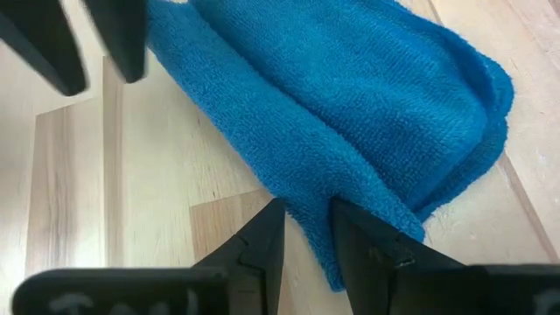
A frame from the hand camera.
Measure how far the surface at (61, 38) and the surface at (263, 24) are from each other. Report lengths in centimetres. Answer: 8.2 centimeters
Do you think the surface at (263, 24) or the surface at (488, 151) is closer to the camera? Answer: The surface at (488, 151)
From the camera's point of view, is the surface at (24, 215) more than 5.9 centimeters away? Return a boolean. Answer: True
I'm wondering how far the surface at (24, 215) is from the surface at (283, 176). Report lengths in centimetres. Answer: 13.7 centimeters
